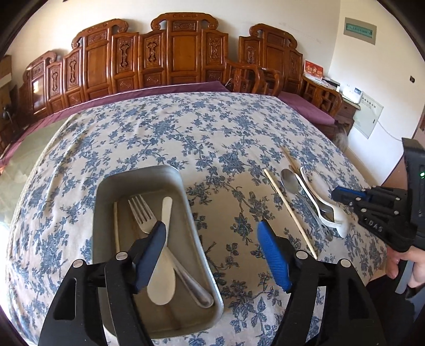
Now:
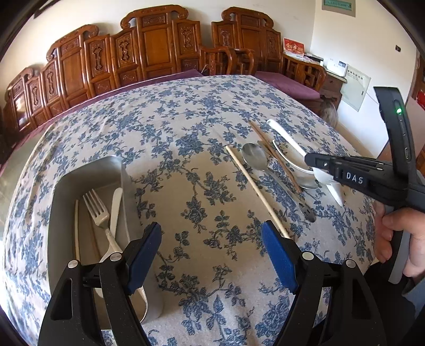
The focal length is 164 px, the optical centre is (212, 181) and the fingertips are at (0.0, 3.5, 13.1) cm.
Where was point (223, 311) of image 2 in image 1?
[265, 310]
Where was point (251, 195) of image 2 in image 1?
[286, 215]
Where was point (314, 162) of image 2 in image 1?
[340, 198]
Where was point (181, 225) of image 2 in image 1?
[231, 237]
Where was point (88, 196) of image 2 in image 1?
[135, 201]
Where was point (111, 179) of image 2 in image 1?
[158, 186]
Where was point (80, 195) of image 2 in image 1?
[121, 198]
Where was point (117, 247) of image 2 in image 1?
[171, 254]
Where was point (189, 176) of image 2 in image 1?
[235, 194]
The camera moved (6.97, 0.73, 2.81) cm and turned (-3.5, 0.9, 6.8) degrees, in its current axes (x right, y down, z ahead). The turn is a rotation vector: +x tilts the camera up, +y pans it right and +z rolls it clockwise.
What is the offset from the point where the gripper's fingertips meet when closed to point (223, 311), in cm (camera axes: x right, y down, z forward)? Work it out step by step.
Same point in image 1: (265, 310)
Lens distortion: too large to triangulate
Depth ≈ 13.0 cm
Right of the camera ≈ 1.1 cm
Down from the camera ≈ 13.5 cm
Offset = (right, down, depth) − fingertips = (1.1, 13.5, 13.0) − (0.0, 3.5, 13.1) = (1.1, 10.0, -0.1) cm
Between the fingers? no
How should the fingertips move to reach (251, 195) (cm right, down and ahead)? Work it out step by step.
Same point in image 1: (286, 215)
Lens distortion: too large to triangulate
Depth ≈ 22.5 cm
Right of the camera ≈ 5.5 cm
Down from the camera ≈ 2.0 cm
Offset = (right, down, depth) − fingertips = (5.5, 2.0, 22.5) − (0.0, 3.5, 13.1) = (5.5, -1.5, 9.4) cm
Between the fingers? no
